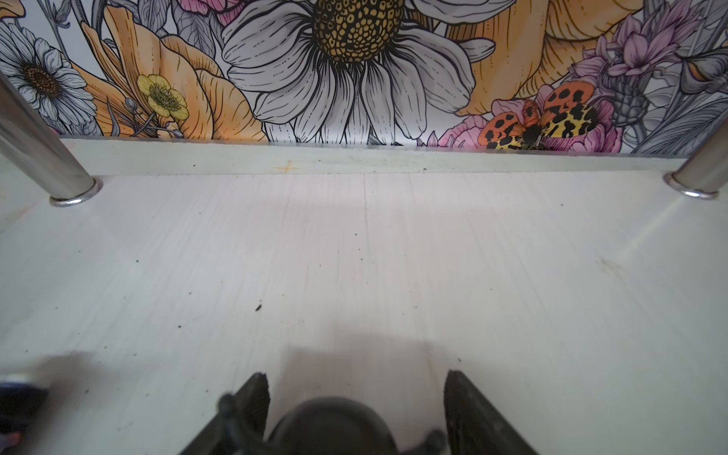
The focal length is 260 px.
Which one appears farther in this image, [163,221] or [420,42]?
[420,42]

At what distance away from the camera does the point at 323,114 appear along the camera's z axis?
0.367 metres

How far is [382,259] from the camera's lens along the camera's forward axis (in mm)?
149

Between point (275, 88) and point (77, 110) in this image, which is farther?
point (77, 110)

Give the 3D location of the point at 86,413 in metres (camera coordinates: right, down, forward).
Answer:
(-0.108, 0.064, 0.101)

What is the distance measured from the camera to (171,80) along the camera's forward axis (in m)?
0.346

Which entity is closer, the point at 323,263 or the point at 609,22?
the point at 323,263

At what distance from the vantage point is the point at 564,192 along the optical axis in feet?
0.619

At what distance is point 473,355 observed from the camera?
116 mm

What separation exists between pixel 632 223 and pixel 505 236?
0.089 metres

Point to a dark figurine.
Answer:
(330, 425)

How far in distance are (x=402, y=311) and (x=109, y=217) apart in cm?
20.1

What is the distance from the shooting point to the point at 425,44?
0.302 m

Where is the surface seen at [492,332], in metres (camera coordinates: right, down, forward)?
(0.065, 0.041, 0.122)

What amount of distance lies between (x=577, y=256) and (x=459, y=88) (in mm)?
266

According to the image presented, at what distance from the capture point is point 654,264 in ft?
0.485

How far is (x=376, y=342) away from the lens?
119 mm

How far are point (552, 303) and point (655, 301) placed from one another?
0.179 feet
